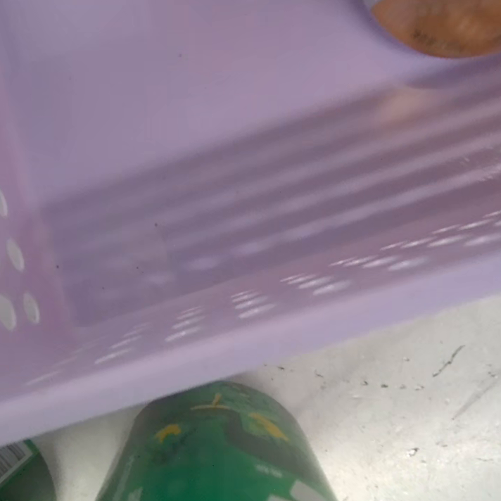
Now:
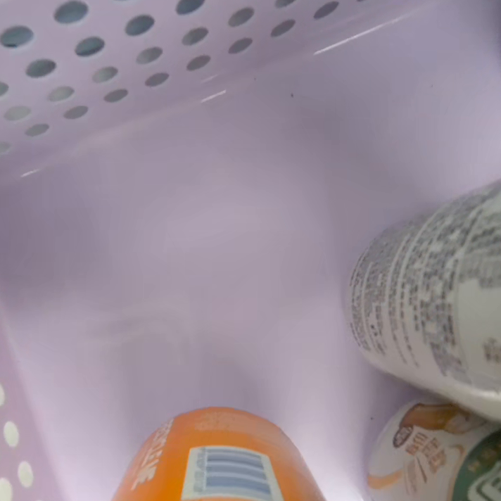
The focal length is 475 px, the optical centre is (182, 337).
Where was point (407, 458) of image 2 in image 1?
out of view
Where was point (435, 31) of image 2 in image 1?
out of view
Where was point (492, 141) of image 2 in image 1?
out of view
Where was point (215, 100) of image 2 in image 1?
out of view
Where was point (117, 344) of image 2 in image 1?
out of view
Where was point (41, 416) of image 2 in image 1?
out of view
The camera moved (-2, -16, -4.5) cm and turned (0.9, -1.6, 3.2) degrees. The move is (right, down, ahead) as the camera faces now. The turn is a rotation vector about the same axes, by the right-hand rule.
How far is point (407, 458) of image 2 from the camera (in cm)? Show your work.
Same point in image 1: out of view, so can't triangulate
Depth by eye ≈ 15.6 cm
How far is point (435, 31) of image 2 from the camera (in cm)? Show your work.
Same point in image 1: out of view, so can't triangulate
Depth by eye ≈ 16.4 cm
